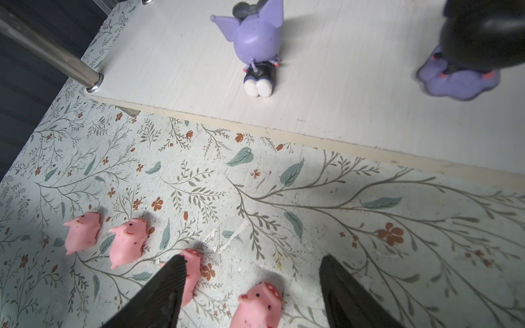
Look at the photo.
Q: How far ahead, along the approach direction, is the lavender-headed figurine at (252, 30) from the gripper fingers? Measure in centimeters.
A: 8.9cm along the approach axis.
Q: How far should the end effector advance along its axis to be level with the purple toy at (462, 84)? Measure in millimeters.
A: Estimated 37mm.
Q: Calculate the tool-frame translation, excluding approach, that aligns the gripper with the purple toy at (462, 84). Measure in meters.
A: Shift 0.108m right and 0.077m up.
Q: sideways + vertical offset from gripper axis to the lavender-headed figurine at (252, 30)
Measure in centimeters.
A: Move 0.2cm right and 10.5cm up.
